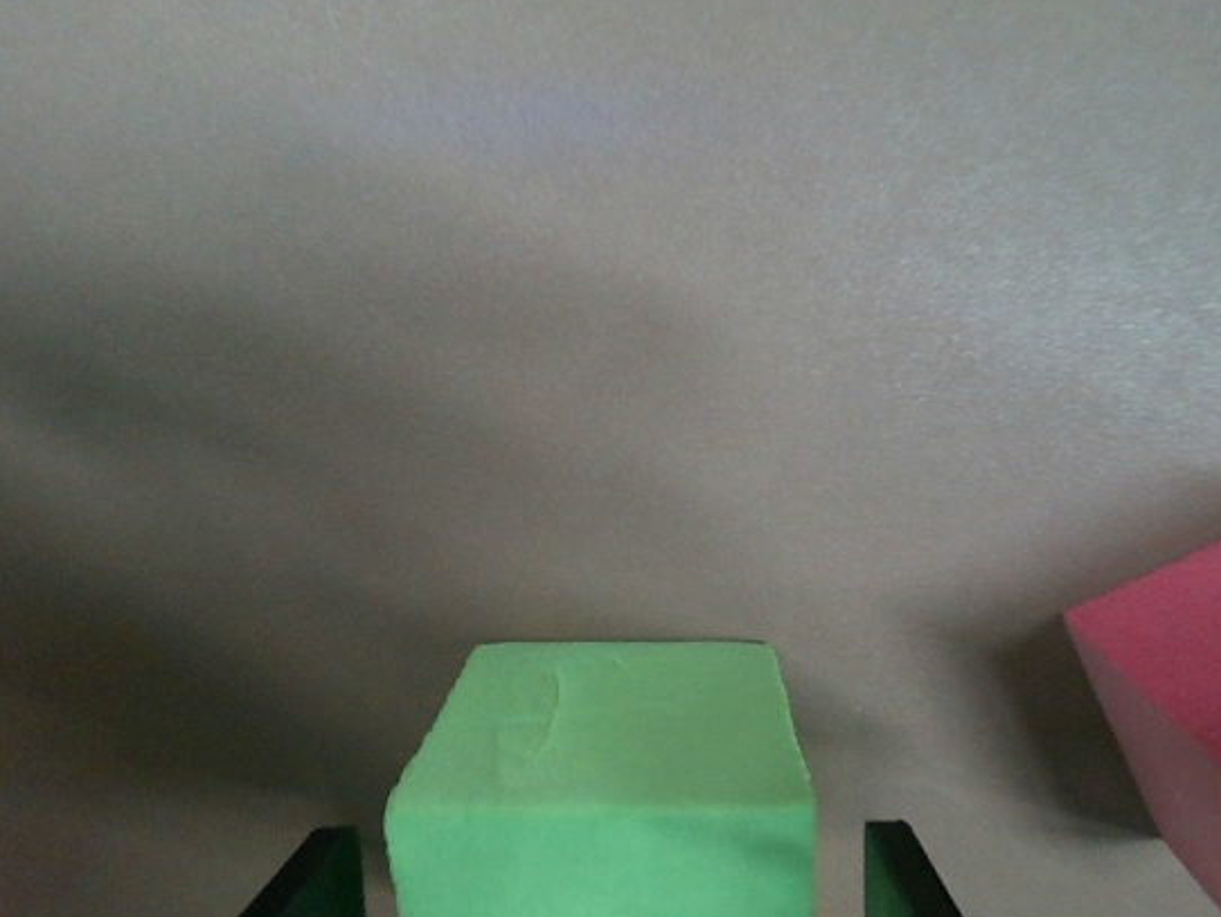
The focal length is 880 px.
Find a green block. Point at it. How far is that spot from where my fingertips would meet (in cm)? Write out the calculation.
Where the fingertips would meet: pixel (614, 836), depth ~ 16.4 cm
Green block: pixel (604, 814), depth ~ 11.8 cm
Forward = object depth - fingertip depth = 11.8 - 16.4 = -4.6 cm
Right of the fingertips ~ 0.2 cm
Down from the fingertips ~ -2.0 cm
Total distance = sqrt(forward**2 + right**2 + down**2) = sqrt((-4.6)**2 + 0.2**2 + (-2.0)**2) = 5.0 cm
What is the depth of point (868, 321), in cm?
15.9
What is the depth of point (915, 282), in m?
0.16
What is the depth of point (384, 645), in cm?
17.6
